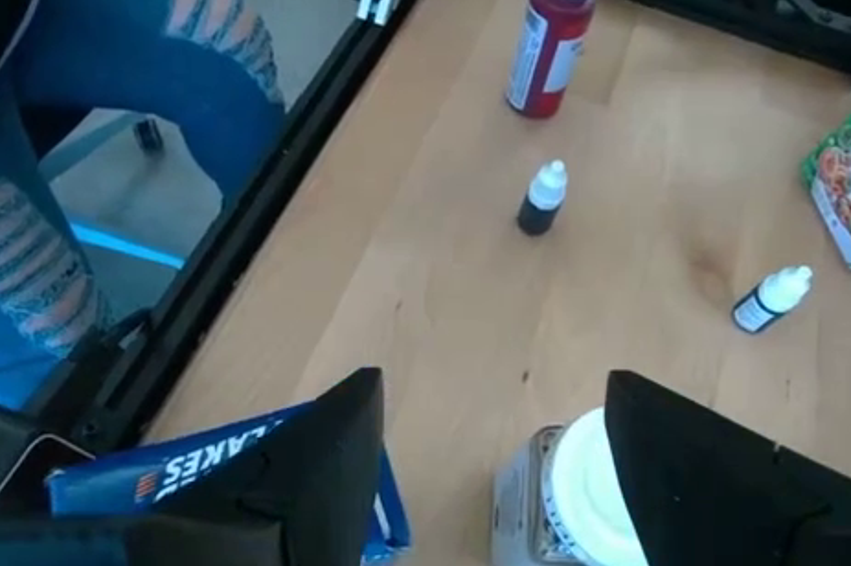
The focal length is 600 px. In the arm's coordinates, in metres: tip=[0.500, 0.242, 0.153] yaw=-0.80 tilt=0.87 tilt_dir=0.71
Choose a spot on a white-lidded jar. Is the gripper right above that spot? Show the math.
White-lidded jar: at (568, 508)
Where the gripper would land: (439, 523)
Offset right in the image ~ 0.027 m
Offset up in the image ~ -0.010 m, ignoring height (the point only appears above the landing spot because of the viewpoint)
Image right, in the arm's axes = (cos(yaw), sin(yaw)) = (cos(-0.80), sin(-0.80)) = (0.697, -0.717)
Image up, in the arm's axes = (-sin(yaw), cos(yaw)) = (0.717, 0.697)
Move = offset right * image right + offset up * image up = 0.027 * (0.697, -0.717) + (-0.010) * (0.717, 0.697) = (0.012, -0.026) m
Target = tip + move = (0.500, 0.242) + (0.012, -0.026) = (0.512, 0.216) m
Length of the move = sqrt(0.012**2 + (-0.026)**2) = 0.029 m
Lined up (within 0.02 m)? 0.029 >= 0.02, so no
